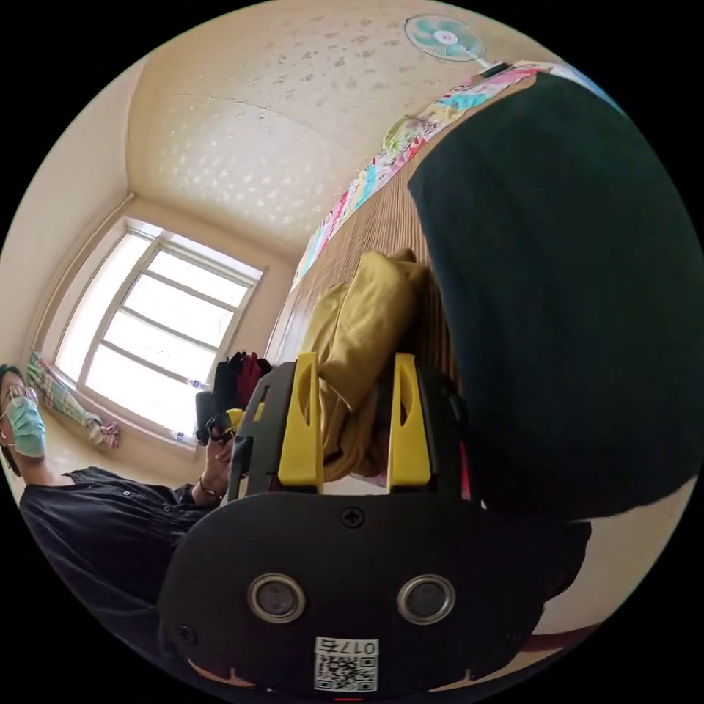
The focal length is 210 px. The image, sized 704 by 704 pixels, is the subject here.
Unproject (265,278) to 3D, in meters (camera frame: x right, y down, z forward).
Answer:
(-1.213, -1.131, 2.640)

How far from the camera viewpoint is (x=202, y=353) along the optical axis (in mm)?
2359

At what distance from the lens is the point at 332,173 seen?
5.074 feet

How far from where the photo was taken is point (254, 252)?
2.600 metres

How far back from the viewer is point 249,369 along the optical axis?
121.0 centimetres

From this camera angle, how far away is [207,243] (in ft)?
7.443

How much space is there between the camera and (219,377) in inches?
43.50

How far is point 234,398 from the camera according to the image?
112.6 centimetres

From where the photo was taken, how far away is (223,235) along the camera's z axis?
7.804 ft

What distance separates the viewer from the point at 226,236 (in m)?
2.401
